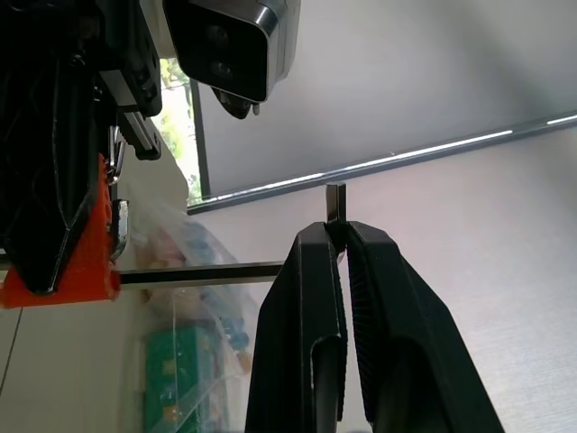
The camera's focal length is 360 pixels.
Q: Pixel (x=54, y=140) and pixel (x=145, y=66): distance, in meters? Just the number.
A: 0.050
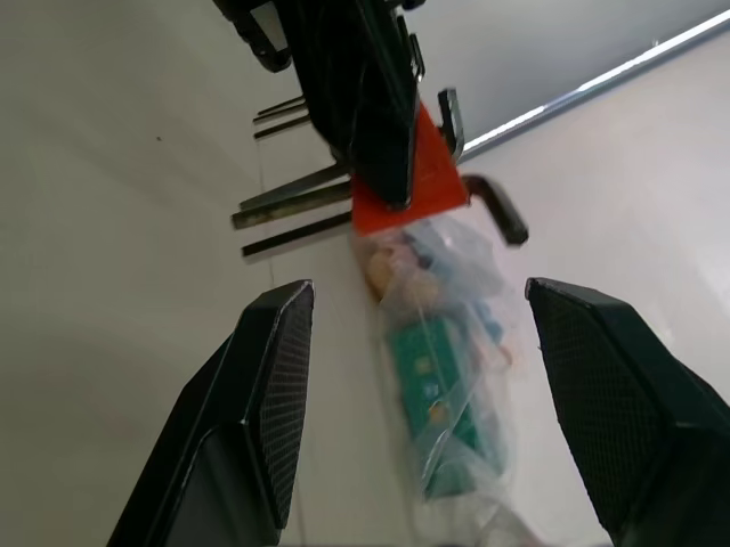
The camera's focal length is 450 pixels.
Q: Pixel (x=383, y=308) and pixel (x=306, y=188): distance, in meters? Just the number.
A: 0.383
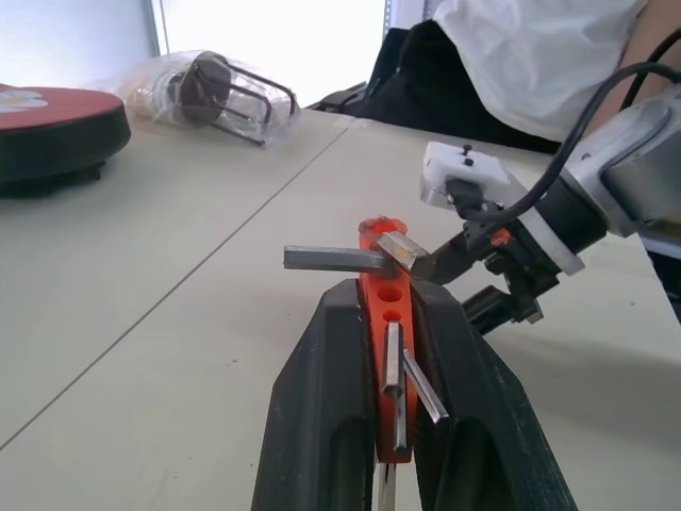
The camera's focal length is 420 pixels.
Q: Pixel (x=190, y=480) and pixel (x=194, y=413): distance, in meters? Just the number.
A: 0.037
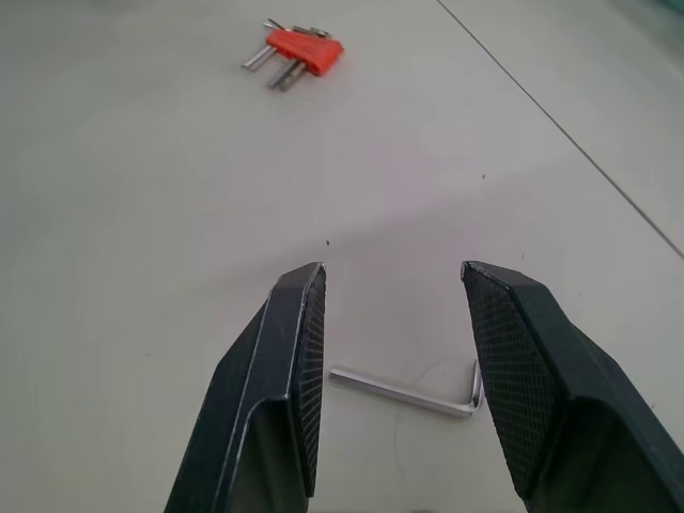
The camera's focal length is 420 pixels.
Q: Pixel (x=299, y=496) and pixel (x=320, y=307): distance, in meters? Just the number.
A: 0.036
